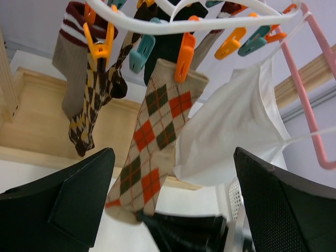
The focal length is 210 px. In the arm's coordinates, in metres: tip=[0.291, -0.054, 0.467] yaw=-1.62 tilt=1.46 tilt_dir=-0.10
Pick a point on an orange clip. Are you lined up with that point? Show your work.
Orange clip: pixel (185, 55)
Spot straight below the gripper: (89, 224)
Error right in the picture ≈ 0.017 m
Error up in the picture ≈ 0.123 m
Picture right, in the arm's axes = (cos(yaw), sin(yaw)) = (cos(-1.62), sin(-1.62)) = (-0.049, -0.999)
Picture up, in the arm's axes = (-sin(yaw), cos(yaw)) = (0.999, -0.049)
Move = error right · picture right + error up · picture up = 0.017 · (-0.049, -0.999) + 0.123 · (0.999, -0.049) = (0.122, -0.023) m
Target = tip + move = (0.291, -0.054) + (0.122, -0.023) = (0.413, -0.077) m
Length of the move = √(0.122² + (-0.023)²) = 0.124 m
Lined up (within 0.02 m)? 0.124 ≥ 0.02, so no
